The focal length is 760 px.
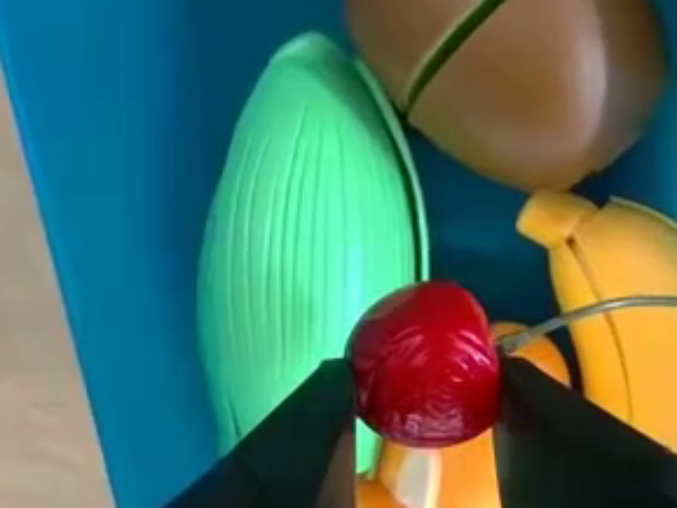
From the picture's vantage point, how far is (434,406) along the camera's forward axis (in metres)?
0.10

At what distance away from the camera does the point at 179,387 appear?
157 millimetres

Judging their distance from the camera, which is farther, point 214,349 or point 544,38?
point 214,349

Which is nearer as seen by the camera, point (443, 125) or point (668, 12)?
point (443, 125)

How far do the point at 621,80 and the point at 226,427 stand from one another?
101 mm

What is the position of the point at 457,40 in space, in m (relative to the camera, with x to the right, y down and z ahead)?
(0.020, -0.036, 0.128)

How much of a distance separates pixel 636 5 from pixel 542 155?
3.0cm

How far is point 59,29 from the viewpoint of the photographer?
0.444 ft

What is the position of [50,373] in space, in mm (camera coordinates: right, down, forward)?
(-78, 32, 207)

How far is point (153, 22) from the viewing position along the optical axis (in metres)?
0.17

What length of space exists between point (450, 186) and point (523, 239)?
0.069 ft

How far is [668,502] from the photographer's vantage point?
6.3 cm

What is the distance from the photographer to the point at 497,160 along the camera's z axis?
13.4cm

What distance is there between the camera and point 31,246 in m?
0.20

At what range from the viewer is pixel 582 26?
12.4 cm

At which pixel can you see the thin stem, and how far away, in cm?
(621, 303), 14.7 cm

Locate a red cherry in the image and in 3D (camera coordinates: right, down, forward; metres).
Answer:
[422,366], at (0.011, 0.014, 0.097)

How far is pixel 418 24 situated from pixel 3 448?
6.48 inches

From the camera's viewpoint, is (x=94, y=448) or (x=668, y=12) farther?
(x=94, y=448)
